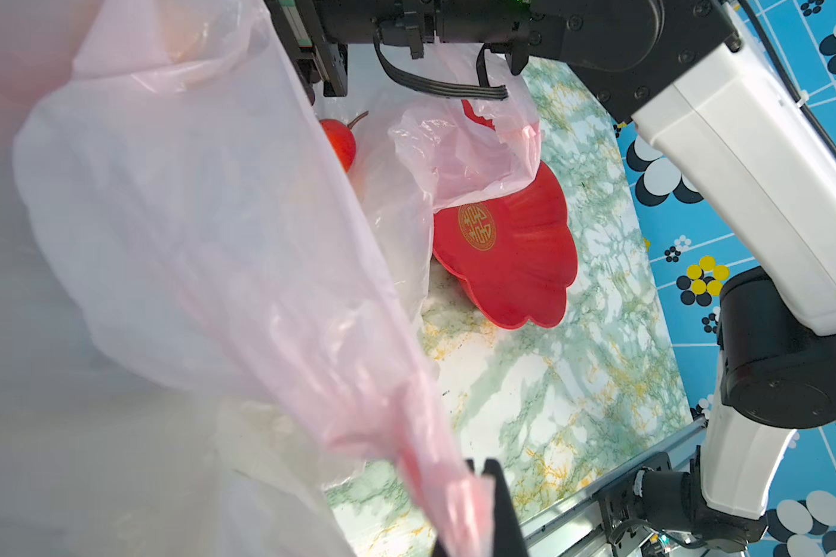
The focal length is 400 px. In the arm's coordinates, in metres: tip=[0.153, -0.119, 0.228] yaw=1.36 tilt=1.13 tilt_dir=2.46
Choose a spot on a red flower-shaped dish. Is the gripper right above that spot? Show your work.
Red flower-shaped dish: at (505, 244)
Going straight down, the gripper lands at: (208, 477)
Offset right in the picture ≈ 0.258 m
Offset up in the picture ≈ 0.233 m
Picture right, in the arm's axes = (cos(yaw), sin(yaw)) = (cos(1.36), sin(1.36)) = (0.209, 0.978)
Picture up, in the arm's axes = (-sin(yaw), cos(yaw)) = (-0.978, 0.209)
Move = offset right × picture right + offset up × picture up = 0.258 × (0.209, 0.978) + 0.233 × (-0.978, 0.209) = (-0.174, 0.301) m
New position = tip + move = (0.153, -0.119) + (-0.174, 0.301) = (-0.021, 0.182) m
Length of the move = √((-0.174)² + 0.301²) = 0.348 m
Lined up (within 0.02 m)? 0.348 ≥ 0.02, so no
